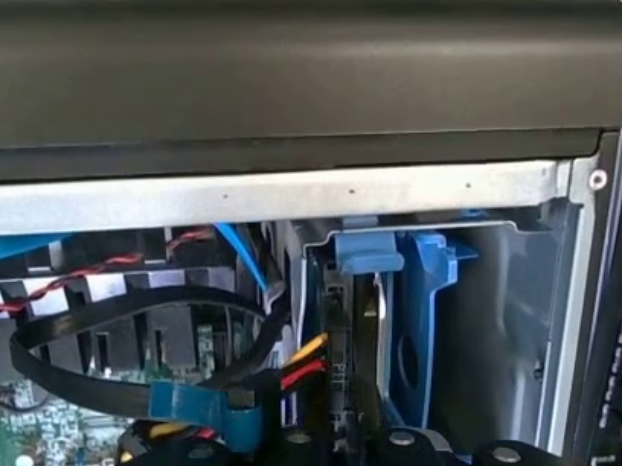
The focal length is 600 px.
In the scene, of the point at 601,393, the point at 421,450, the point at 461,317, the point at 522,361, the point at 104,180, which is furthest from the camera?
the point at 601,393

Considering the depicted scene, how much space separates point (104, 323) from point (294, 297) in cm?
8.0

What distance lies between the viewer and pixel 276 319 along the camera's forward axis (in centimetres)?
18.9

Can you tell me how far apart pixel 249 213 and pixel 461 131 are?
52mm

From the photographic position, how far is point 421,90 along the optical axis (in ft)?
0.434

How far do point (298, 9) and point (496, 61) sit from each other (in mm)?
46

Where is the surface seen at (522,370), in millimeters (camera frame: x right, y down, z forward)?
(67, 44, 192)

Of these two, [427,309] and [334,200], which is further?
[427,309]

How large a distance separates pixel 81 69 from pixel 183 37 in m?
0.022

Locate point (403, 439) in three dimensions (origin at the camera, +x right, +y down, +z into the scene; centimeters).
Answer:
(1.7, 3.8, 11.1)

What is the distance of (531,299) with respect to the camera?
186 millimetres

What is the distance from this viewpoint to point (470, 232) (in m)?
0.204

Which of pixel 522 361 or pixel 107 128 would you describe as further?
pixel 522 361

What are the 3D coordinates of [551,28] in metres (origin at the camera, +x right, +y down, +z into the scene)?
(0.055, -0.047, 0.137)

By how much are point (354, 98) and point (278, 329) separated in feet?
0.282

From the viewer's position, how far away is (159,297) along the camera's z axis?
8.37 inches

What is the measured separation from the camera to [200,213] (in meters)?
0.132

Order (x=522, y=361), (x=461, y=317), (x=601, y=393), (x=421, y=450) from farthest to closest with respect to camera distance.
(x=601, y=393), (x=461, y=317), (x=522, y=361), (x=421, y=450)

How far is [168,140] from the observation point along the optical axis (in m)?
0.124

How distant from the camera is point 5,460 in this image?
304mm

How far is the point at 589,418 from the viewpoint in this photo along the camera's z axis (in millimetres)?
377

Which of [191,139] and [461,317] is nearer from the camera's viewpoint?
[191,139]

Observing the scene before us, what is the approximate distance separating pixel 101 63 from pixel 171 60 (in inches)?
0.55
